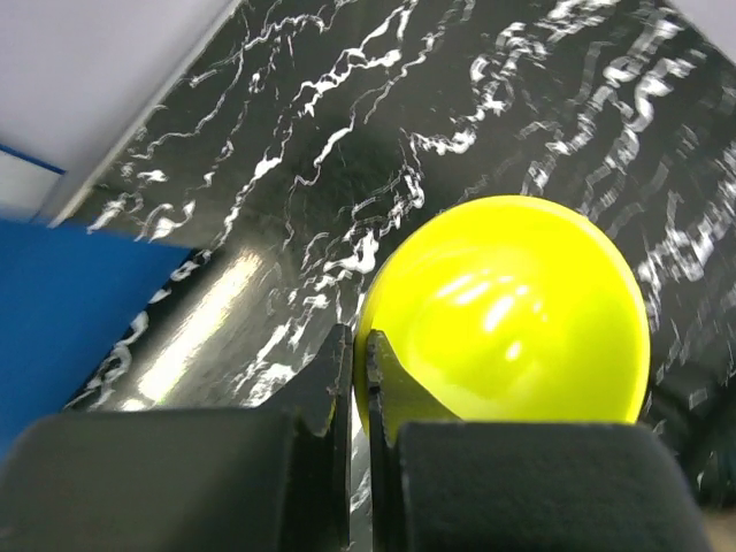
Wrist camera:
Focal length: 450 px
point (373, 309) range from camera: 141mm
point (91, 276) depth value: 262mm
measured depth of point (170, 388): 417mm
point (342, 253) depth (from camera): 434mm
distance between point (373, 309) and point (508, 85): 400mm
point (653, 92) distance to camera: 473mm
